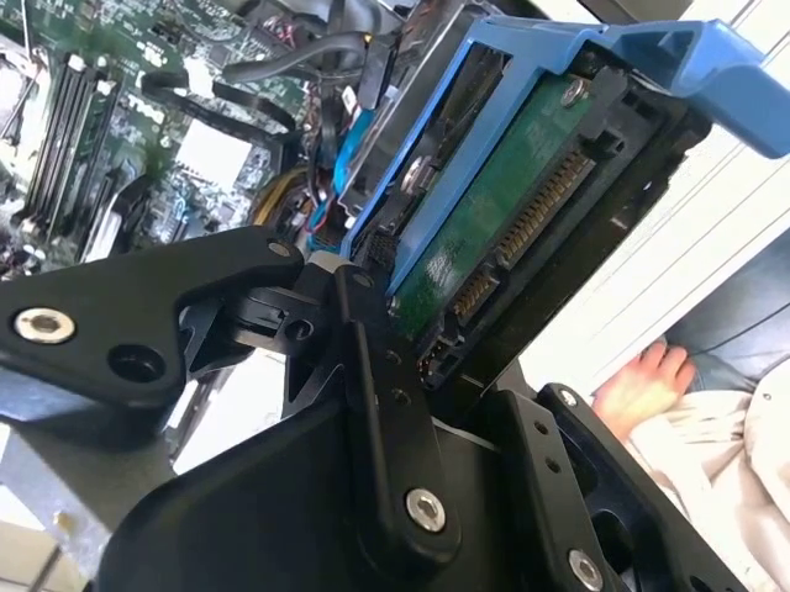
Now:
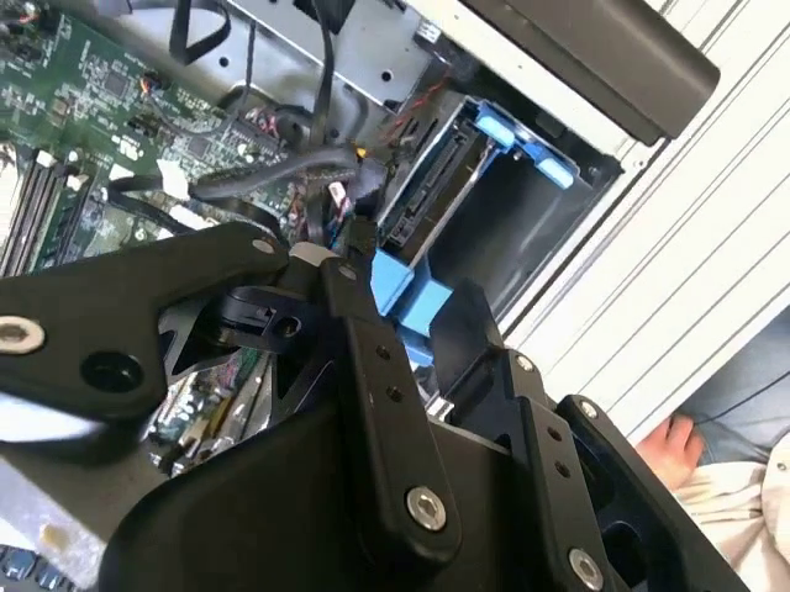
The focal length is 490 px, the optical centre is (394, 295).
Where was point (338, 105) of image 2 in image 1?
[352, 12]
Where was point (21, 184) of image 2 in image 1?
[54, 88]
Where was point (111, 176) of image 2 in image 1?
[137, 83]
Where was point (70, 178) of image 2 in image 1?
[100, 82]
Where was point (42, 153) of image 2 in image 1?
[74, 57]
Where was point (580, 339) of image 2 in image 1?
hidden
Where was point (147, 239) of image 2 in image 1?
[171, 147]
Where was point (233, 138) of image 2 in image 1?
[252, 47]
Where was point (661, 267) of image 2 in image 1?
hidden
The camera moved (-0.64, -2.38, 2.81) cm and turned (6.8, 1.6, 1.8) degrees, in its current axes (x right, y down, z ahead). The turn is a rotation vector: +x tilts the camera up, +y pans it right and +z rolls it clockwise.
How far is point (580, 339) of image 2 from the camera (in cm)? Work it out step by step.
Same point in image 1: hidden, so can't triangulate
Estimated depth ≈ 42.4 cm
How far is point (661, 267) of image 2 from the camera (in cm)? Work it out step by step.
Same point in image 1: hidden, so can't triangulate
Estimated depth ≈ 39.7 cm
